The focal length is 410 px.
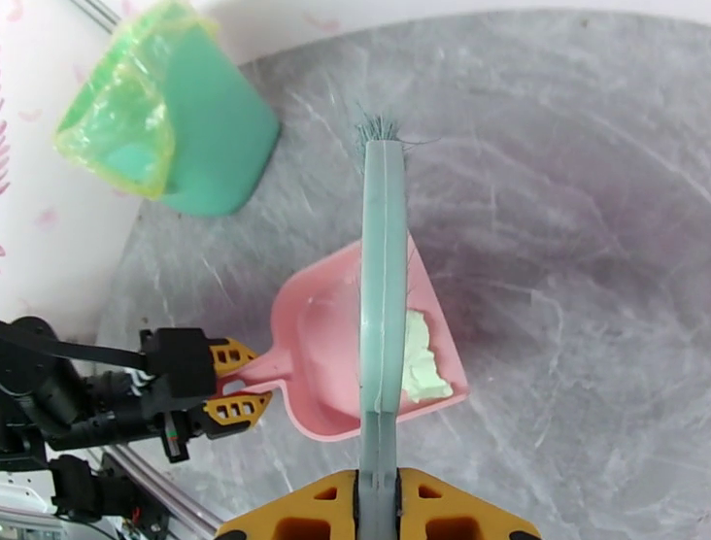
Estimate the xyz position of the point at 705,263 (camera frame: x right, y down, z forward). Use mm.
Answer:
(298, -8, 248)

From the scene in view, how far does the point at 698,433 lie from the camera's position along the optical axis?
20.7cm

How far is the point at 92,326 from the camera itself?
697 mm

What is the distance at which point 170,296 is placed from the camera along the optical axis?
55.6 centimetres

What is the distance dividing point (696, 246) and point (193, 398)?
0.399m

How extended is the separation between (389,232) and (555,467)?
282mm

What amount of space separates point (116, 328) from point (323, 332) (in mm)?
479

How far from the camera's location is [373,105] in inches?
19.53

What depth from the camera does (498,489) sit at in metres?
0.275

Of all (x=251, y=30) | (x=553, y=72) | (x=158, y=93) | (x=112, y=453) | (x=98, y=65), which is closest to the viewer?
(x=158, y=93)

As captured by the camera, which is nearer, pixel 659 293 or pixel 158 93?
pixel 659 293

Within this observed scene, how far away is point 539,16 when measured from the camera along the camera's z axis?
1.398ft

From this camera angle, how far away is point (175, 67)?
0.363m

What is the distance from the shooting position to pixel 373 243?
0.262 feet

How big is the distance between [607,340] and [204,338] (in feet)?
0.961

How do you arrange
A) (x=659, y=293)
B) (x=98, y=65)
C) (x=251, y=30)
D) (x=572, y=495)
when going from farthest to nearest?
(x=251, y=30) → (x=98, y=65) → (x=659, y=293) → (x=572, y=495)

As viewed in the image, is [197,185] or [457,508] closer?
[457,508]

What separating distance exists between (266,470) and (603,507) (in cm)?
32.3

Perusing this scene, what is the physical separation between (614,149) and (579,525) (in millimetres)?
340

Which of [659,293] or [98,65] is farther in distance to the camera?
[98,65]

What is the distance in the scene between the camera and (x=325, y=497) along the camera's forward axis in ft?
0.251

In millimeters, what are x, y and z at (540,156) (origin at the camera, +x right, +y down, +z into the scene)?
(180, -112, 361)

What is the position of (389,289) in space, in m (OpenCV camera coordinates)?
(0.006, 0.004, 0.077)
